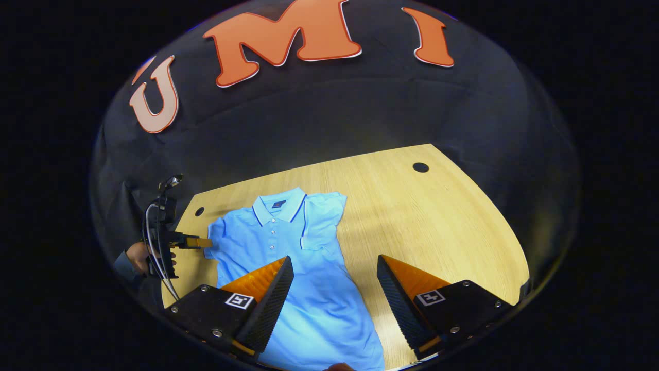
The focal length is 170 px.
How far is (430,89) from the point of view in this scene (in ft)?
1.116

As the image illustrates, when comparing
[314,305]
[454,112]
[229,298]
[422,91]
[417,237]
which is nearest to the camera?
[229,298]

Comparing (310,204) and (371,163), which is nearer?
(310,204)

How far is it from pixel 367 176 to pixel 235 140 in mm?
433

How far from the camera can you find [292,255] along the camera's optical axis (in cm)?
32.3

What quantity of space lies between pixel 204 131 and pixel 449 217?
28.52 inches

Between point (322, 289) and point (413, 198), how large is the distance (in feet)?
1.037

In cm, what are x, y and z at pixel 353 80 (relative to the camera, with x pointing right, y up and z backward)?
(5.7, 31.1, -32.8)

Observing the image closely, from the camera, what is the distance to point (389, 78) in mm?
319

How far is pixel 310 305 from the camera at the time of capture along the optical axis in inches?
8.94

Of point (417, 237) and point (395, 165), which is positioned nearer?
point (417, 237)

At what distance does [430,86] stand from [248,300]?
23.69 inches

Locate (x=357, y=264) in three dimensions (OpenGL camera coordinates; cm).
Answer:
(5.1, -16.3, -28.6)

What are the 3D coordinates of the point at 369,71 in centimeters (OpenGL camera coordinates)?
(9.7, 33.5, -30.3)

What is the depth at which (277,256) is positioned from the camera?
1.065 ft

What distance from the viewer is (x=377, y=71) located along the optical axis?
30.4 cm

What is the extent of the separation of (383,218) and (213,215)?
562 mm

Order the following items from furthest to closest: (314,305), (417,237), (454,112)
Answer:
(454,112) → (417,237) → (314,305)

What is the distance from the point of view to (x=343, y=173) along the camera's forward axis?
51.5cm

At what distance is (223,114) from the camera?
342 millimetres

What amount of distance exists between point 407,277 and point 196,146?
0.642 metres

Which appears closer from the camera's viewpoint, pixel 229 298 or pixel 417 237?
pixel 229 298

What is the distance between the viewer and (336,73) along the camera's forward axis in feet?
1.005
